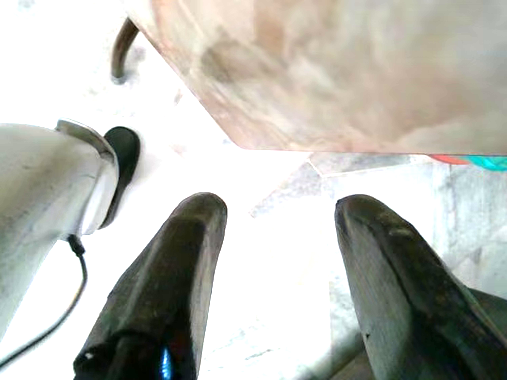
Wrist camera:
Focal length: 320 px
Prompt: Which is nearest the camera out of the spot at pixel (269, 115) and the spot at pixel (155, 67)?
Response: spot at pixel (269, 115)

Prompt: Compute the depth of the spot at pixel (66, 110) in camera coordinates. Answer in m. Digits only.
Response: 0.540

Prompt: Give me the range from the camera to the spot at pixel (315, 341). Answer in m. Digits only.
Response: 0.757

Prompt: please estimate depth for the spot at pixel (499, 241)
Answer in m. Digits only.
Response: 0.873

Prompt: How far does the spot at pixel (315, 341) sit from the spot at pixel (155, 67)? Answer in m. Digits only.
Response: 0.700

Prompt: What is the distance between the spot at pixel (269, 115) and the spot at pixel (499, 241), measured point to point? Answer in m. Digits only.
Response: 0.974

